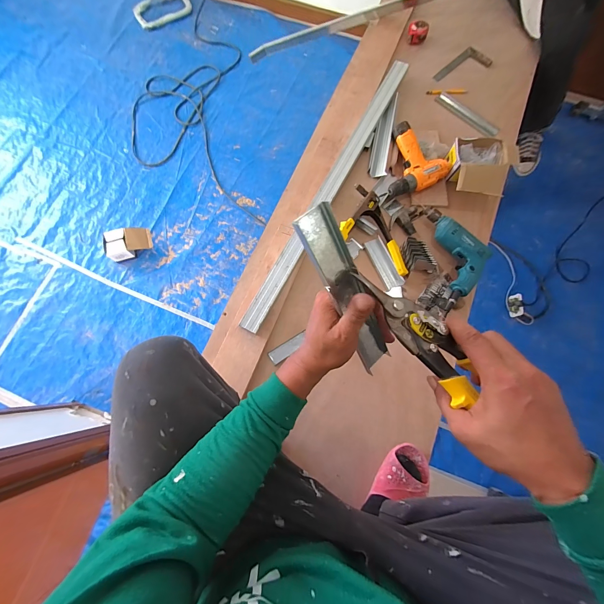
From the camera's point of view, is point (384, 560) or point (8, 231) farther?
point (8, 231)

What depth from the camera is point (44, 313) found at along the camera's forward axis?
1473 millimetres

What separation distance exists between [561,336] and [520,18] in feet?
4.557

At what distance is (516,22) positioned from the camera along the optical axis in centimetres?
103.6

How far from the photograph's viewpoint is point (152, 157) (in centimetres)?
172.2

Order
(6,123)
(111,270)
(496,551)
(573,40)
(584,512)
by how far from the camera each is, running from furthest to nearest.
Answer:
1. (6,123)
2. (111,270)
3. (573,40)
4. (496,551)
5. (584,512)

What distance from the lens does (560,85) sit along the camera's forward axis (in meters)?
1.111

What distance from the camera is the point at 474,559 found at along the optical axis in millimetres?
312

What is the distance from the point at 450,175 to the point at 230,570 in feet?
3.267

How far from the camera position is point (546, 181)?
176.9 cm

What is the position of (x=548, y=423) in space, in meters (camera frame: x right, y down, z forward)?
(0.201, 0.099, 0.234)

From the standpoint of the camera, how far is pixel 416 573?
12.46 inches

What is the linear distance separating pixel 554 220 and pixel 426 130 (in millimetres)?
1347

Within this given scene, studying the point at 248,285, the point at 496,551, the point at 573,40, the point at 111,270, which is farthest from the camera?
the point at 111,270

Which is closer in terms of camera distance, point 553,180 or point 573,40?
point 573,40

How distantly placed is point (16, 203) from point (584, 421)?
10.364 ft

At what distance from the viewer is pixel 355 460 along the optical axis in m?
0.679

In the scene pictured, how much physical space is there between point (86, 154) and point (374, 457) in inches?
85.30

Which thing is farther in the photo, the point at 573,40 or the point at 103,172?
the point at 103,172

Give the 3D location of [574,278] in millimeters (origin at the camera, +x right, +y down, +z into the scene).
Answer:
(1463, -125, 1544)

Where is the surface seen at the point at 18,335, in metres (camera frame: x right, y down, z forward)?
(-1.427, 0.167, 1.449)

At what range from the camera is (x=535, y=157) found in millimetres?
1381

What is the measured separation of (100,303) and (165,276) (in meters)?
0.358
